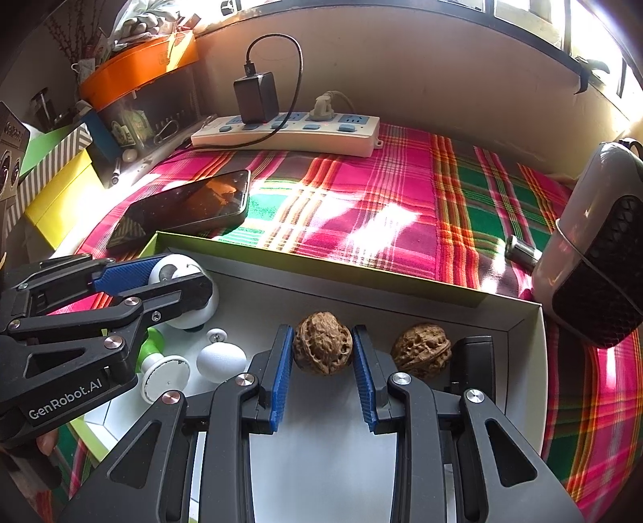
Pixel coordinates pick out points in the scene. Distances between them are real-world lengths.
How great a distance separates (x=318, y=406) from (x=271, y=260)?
7.8 centimetres

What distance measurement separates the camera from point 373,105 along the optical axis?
1.059ft

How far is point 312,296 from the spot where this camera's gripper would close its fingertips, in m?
0.026

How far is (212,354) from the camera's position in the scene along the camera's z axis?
0.103 metres

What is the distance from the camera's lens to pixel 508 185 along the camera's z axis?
0.214 metres

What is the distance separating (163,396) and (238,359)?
4.8 cm

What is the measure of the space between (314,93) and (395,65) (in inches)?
5.68

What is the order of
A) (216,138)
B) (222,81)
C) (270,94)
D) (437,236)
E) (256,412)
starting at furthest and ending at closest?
(222,81), (216,138), (270,94), (437,236), (256,412)

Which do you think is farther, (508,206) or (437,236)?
(508,206)

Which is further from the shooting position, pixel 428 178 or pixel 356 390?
pixel 428 178

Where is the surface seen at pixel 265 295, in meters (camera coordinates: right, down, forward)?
(-0.032, 0.015, 0.146)

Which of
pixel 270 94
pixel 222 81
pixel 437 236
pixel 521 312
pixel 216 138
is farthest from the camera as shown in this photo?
pixel 222 81

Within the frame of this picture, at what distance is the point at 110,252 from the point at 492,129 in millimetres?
520

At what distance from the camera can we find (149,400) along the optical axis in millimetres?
92

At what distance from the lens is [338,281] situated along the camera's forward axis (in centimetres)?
12.5

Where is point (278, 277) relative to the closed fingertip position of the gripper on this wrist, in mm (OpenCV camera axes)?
(-25, -32, 10)

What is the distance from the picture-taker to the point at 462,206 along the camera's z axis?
7.59 inches

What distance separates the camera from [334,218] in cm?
18.4

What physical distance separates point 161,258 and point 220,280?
0.043 meters

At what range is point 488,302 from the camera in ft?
0.332

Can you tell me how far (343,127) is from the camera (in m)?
0.231

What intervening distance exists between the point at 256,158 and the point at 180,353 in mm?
224

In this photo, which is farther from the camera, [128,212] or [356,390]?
[128,212]

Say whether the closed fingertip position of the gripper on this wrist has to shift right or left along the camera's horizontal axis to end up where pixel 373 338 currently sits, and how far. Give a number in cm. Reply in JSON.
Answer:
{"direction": "right", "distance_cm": 2.8}

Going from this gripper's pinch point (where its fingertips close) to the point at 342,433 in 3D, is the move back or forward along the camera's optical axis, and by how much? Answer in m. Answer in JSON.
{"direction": "back", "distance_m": 0.029}

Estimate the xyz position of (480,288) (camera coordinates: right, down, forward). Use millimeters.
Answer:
(108, 13, 141)

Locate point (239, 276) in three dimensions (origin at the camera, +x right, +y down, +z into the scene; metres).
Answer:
(-0.051, 0.004, 0.152)
